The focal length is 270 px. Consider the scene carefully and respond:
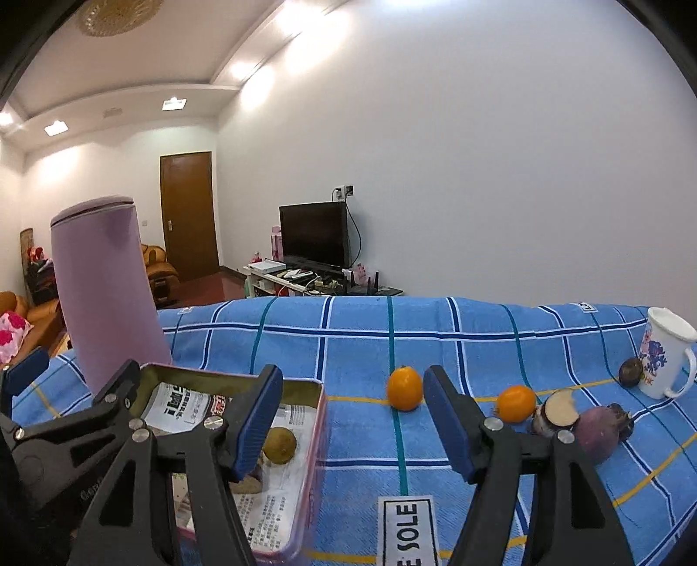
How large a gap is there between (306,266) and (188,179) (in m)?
3.075

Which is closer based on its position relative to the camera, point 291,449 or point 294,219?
point 291,449

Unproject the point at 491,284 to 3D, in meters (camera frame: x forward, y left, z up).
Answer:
(1.225, -0.709, 0.076)

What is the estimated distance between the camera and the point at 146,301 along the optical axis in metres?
0.250

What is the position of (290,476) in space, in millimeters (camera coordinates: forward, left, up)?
(166, 46, -133)

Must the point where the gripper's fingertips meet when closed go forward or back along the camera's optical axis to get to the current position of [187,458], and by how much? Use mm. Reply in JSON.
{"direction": "back", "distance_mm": 73}

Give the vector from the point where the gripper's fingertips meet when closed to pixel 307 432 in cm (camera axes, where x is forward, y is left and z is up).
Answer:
(8.1, 3.9, -7.9)

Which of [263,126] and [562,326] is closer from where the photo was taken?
[562,326]

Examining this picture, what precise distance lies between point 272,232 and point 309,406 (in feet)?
7.838

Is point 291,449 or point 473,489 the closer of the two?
point 473,489

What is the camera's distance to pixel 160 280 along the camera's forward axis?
2.570 metres

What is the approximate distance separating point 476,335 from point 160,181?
4511mm

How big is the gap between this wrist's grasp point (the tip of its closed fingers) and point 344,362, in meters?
0.164

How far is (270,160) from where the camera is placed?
7.775ft

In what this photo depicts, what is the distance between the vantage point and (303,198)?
6.985ft

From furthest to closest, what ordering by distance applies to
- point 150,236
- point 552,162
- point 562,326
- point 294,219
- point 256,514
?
point 150,236 → point 294,219 → point 552,162 → point 562,326 → point 256,514

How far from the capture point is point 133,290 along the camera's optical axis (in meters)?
0.224

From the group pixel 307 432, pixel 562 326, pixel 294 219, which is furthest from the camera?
pixel 294 219

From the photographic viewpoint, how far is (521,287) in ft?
3.653

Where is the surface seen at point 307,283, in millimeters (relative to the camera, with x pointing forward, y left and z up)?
(1750, 288, 108)

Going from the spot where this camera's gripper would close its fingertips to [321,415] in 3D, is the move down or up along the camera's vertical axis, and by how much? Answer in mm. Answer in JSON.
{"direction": "down", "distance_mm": 48}

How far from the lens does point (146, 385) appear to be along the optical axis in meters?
0.215

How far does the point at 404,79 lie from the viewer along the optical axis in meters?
1.176

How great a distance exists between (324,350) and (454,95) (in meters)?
1.460

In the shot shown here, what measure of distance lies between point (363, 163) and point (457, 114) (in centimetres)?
71.4

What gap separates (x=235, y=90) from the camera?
8.492ft

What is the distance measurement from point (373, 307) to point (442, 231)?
118.4cm
